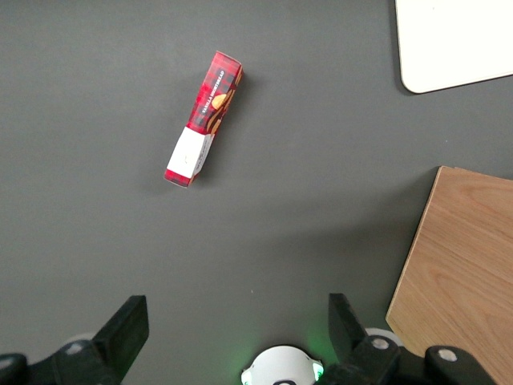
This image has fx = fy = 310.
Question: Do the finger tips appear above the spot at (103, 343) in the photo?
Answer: yes

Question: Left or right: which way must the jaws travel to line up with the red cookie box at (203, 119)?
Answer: left

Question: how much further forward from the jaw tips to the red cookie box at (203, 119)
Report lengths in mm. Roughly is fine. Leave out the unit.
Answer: 335

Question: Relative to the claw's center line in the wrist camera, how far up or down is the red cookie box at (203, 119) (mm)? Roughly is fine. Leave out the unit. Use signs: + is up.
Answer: 117

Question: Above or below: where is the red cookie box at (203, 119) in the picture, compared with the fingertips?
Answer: above

